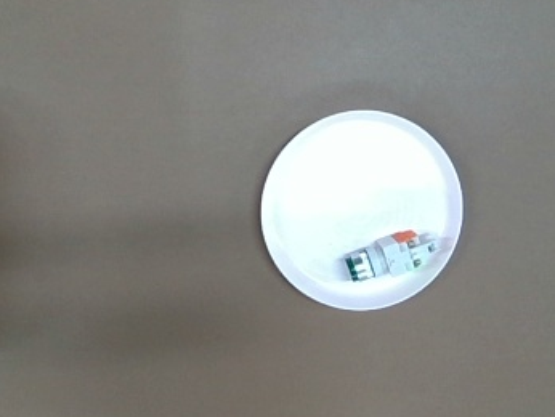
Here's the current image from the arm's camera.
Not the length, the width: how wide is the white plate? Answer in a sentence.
The width of the white plate is 18.4 cm.
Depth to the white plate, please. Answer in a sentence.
The estimated depth of the white plate from the camera is 57.7 cm.
